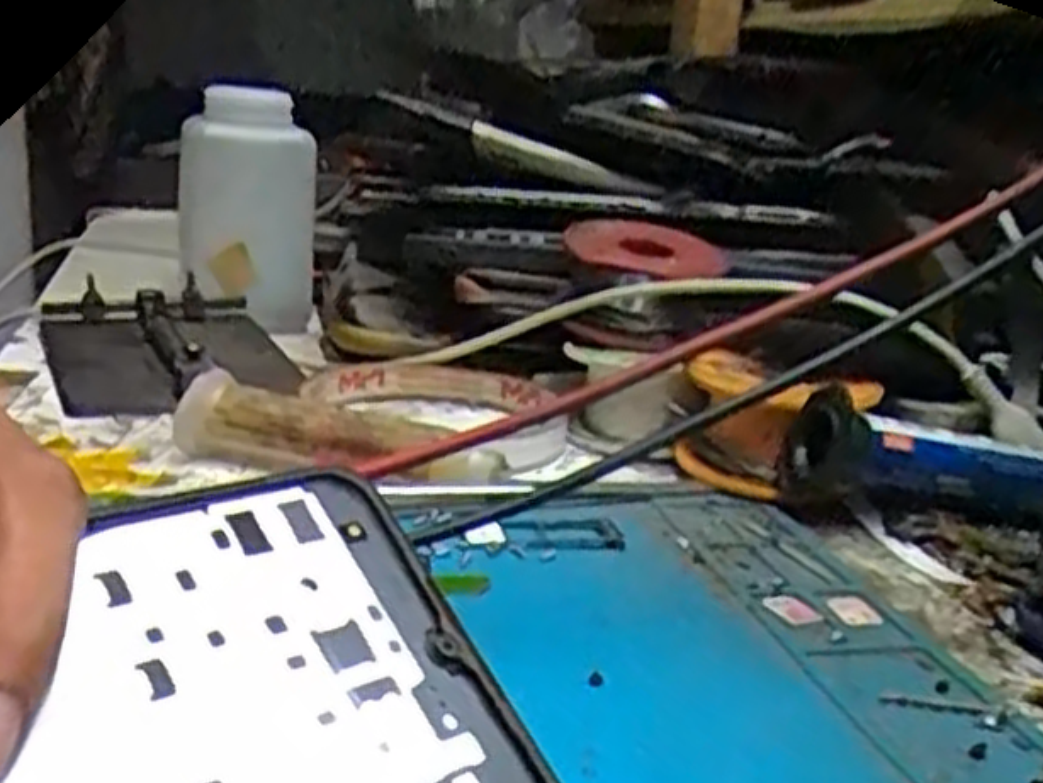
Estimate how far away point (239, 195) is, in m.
0.475
